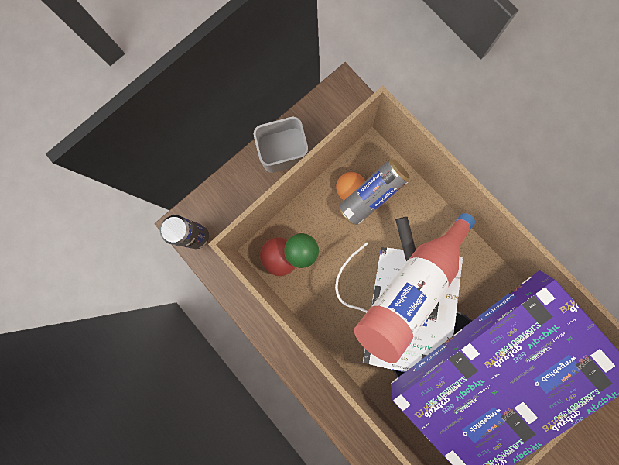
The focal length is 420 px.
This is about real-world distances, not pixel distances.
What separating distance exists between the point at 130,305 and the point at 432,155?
1.496 meters

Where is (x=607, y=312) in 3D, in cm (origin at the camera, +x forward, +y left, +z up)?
(66.2, -46.9, -12.6)

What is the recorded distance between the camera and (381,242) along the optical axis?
2.805ft

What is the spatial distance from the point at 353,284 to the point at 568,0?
1814 mm

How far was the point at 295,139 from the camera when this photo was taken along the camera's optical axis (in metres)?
0.885

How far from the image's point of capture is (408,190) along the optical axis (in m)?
0.863

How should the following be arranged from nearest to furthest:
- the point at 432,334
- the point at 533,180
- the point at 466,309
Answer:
the point at 432,334 < the point at 466,309 < the point at 533,180

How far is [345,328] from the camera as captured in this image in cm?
84.1

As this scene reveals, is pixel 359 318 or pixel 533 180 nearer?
pixel 359 318

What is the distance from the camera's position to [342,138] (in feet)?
2.510

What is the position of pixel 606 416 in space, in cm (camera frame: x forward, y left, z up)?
(80.5, -57.0, -35.3)

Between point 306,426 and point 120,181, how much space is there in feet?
4.194

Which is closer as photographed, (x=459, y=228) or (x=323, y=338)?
(x=459, y=228)

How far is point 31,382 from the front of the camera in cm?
79.9

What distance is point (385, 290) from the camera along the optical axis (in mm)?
641

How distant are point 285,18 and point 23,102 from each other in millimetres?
1668

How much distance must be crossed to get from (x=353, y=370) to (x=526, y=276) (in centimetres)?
38.1

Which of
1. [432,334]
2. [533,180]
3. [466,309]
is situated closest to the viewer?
[432,334]

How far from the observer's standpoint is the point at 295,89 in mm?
1104

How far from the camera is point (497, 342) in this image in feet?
1.978

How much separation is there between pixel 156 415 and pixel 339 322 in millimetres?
573

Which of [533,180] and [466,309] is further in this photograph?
[533,180]

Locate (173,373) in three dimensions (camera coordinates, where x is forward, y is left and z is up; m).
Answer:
(1.301, 0.421, -0.436)
